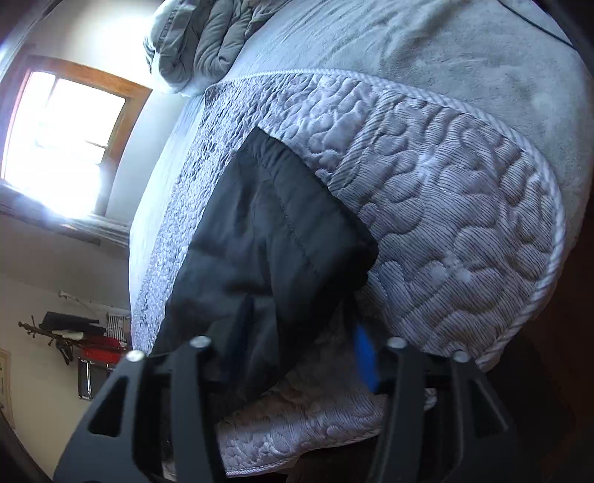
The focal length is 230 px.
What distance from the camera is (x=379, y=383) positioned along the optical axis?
61 mm

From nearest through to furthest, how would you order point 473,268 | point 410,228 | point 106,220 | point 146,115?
point 473,268, point 410,228, point 146,115, point 106,220

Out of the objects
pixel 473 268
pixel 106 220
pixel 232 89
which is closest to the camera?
pixel 473 268

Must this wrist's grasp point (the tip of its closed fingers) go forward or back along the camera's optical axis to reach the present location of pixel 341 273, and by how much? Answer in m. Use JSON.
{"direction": "back", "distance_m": 0.020}

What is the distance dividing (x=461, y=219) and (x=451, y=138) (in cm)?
5.7

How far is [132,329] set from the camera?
2.878 ft

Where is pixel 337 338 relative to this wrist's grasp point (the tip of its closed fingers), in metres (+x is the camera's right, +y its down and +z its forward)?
(0.025, 0.027, 0.013)

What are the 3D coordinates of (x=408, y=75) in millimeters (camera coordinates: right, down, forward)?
(93, -142, 137)

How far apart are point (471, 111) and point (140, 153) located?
7.536ft

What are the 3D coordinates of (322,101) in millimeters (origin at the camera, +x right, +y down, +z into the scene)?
(23, -141, 194)

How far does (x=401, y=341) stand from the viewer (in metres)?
0.074

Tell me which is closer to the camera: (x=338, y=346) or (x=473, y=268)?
(x=473, y=268)

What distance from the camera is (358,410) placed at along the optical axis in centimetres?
11.4

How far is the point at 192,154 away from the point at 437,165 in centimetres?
66.4

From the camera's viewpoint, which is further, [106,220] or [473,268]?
[106,220]

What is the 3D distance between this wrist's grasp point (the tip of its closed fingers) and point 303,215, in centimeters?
5.4

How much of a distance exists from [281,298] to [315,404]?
0.092m

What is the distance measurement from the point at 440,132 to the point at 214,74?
0.850 meters

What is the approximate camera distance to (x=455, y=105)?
0.356 feet

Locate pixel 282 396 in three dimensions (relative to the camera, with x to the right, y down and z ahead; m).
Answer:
(-0.014, 0.132, 0.165)

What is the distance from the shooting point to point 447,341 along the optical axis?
9.2 cm

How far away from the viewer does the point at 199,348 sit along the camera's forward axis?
7.1cm

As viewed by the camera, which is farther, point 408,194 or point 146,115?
point 146,115

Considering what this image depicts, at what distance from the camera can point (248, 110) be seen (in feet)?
1.043

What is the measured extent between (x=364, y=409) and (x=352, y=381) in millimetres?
22

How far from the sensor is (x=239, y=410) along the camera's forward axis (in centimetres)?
20.0

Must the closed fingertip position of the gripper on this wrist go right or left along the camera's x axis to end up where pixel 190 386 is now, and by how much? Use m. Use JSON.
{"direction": "left", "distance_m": 0.034}
